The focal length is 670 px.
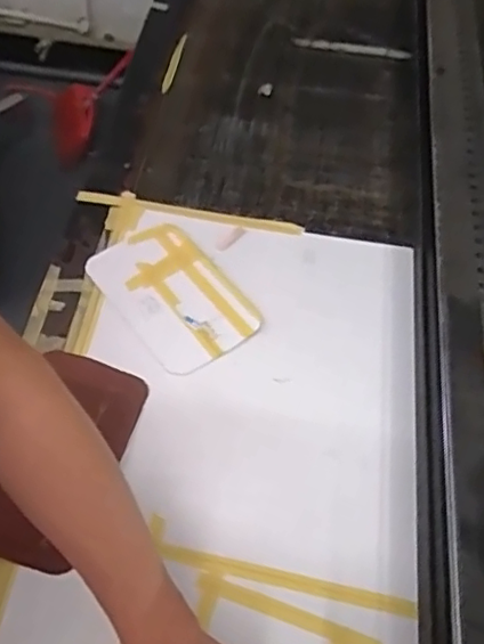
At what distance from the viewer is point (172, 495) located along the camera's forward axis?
2.157ft

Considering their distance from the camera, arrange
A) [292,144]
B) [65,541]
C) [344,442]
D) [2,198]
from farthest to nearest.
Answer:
[2,198]
[292,144]
[344,442]
[65,541]

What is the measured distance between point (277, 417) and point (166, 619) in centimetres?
27.0

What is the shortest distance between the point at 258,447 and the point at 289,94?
53.4 centimetres

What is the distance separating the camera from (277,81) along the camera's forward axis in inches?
38.46

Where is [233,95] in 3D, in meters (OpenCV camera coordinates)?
(-0.014, -0.315, 0.955)

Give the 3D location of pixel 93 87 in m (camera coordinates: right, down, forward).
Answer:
(-0.418, -0.656, 1.883)

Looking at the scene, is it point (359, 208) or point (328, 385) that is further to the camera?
point (359, 208)

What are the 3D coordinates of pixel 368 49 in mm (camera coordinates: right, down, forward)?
(185, -406, 1049)

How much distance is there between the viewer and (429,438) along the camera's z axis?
0.532 metres

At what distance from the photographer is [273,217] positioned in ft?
2.769

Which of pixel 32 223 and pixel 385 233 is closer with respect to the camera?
pixel 385 233

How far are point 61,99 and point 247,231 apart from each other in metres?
1.255

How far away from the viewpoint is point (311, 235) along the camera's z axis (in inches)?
32.72

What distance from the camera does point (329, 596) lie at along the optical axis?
0.591 metres

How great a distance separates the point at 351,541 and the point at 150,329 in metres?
0.302

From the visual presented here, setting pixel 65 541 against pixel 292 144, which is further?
pixel 292 144

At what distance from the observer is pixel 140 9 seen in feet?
5.660

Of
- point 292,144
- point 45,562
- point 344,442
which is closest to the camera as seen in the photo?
point 45,562

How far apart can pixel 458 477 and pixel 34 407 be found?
310mm

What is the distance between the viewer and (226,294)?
0.765 m

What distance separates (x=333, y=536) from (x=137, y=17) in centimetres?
153.0

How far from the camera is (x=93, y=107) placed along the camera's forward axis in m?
1.846
